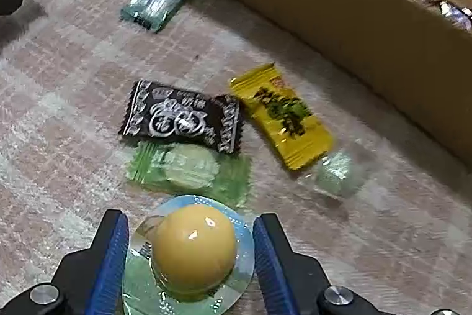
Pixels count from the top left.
If the robot picked up the jelly cup, it would carry it to the small pale sweet by moving it to the right in the frame.
Sliding the small pale sweet over to the jelly cup would move it in the image in this vertical direction: down.
the way the cardboard box at (308, 5) has to move sideways to be horizontally centred in the shot: left.
If the robot picked up the black sachet, it would carry it to the small pale sweet by moving it to the right in the frame.
toward the jelly cup, the camera-relative depth direction for the black sachet: closer
The horizontal direction the cardboard box at (308, 5) must move in the image to reach the green candy is left.
the cardboard box at (308, 5) is the destination; in depth from the camera, the jelly cup goes farther
